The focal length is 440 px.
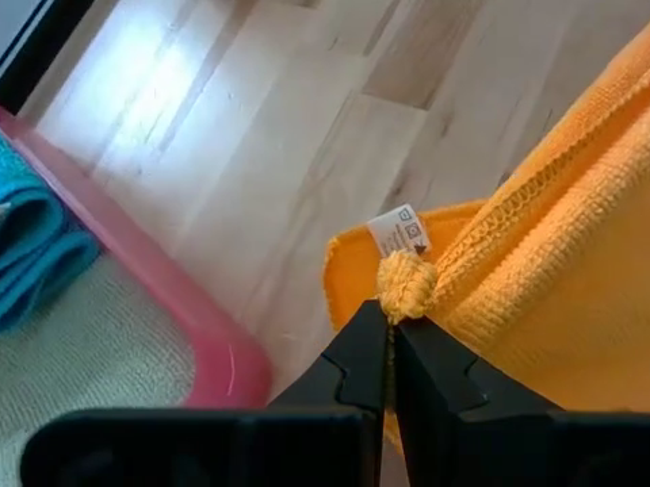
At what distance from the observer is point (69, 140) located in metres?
0.298

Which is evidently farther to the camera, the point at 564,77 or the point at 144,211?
the point at 144,211

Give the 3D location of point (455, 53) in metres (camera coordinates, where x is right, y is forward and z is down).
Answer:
(0.066, 0.216, -0.095)

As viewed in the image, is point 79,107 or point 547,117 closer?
point 547,117

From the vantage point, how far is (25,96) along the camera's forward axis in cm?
32.9

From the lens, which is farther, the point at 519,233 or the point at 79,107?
the point at 79,107

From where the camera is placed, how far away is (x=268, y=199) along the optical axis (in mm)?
228

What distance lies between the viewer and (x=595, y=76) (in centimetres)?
18.7

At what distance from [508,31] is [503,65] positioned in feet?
0.065

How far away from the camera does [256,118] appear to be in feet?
0.814

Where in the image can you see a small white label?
(397, 232)

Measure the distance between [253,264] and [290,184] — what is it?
0.146ft

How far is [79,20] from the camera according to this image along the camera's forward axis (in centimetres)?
33.7

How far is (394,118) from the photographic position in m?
0.217

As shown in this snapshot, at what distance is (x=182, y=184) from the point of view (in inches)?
9.90

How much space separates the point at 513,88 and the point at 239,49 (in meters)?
0.164

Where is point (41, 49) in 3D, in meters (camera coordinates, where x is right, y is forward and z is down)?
(-0.204, 0.330, -0.141)
